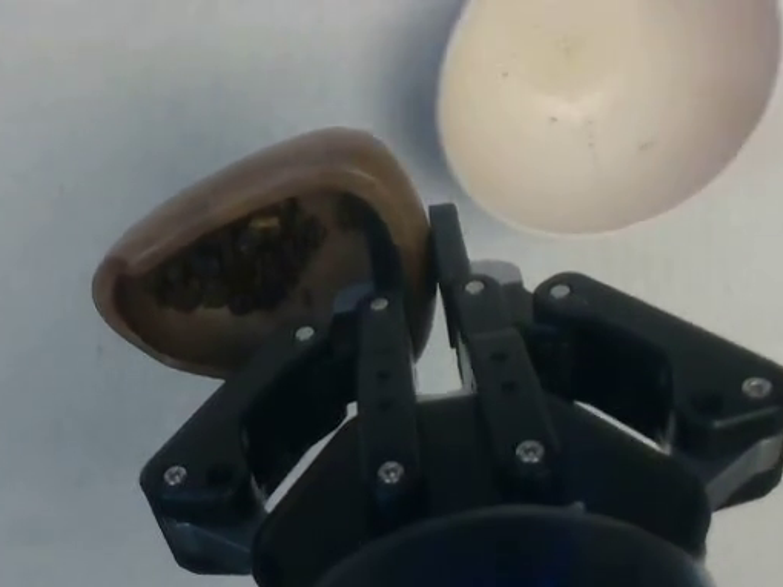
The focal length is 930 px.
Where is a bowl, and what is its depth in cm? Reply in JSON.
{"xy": [593, 106], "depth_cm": 37.6}
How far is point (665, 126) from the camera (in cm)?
38.0
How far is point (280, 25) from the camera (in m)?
0.371
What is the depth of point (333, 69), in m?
0.380
